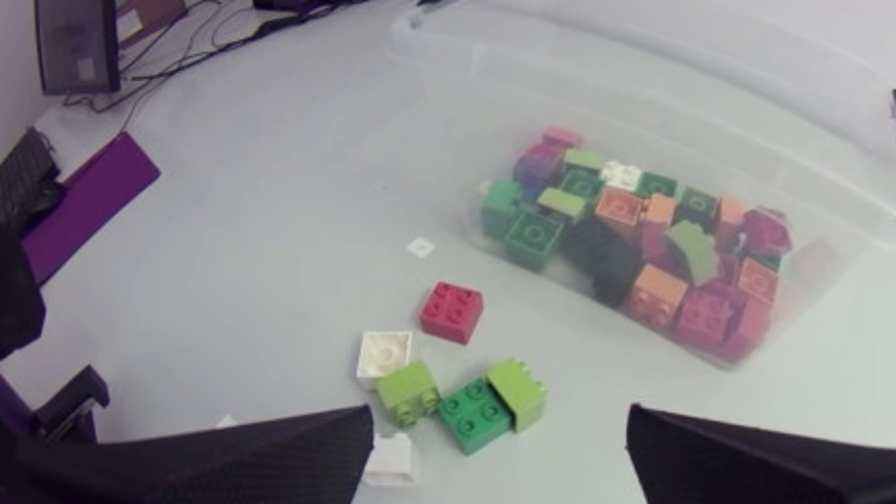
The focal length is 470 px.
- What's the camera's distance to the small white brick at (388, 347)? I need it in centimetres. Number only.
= 28.5
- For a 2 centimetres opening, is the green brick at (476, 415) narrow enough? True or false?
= False.
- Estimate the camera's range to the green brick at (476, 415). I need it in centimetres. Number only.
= 25.9
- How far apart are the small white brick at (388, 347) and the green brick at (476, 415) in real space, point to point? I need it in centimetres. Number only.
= 7.1
